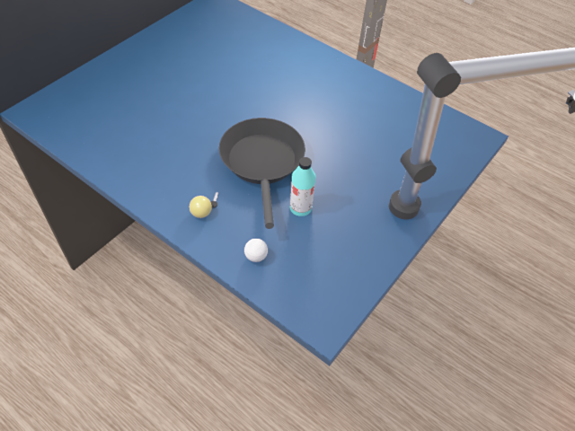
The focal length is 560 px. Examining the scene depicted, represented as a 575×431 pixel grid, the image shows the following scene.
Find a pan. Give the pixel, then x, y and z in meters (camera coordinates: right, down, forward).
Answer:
(262, 154), at (-0.070, -0.172, 1.580)

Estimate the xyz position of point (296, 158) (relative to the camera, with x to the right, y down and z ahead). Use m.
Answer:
(0.027, -0.161, 1.565)

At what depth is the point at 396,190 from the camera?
4.866ft

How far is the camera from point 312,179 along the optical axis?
1361 millimetres

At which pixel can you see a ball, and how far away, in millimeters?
(256, 250), 1325 millimeters

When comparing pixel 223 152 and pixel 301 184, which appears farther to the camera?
pixel 223 152

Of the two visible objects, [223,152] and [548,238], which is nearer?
[223,152]

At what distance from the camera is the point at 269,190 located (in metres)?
1.442

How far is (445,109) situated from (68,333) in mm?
1609

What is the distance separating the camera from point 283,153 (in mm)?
1586

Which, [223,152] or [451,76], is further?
[223,152]

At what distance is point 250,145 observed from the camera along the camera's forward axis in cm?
160.2

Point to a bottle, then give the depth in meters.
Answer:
(303, 188), 1.368 meters

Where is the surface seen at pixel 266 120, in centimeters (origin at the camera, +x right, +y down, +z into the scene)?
(-6.1, -27.5, 161.5)

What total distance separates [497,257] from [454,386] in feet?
2.166

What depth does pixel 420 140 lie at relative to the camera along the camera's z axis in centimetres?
125.6

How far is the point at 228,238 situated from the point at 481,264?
1.438 m

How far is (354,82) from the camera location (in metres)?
1.799

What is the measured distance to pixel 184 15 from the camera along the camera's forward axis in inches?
78.03

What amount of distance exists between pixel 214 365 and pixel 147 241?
25.80 inches
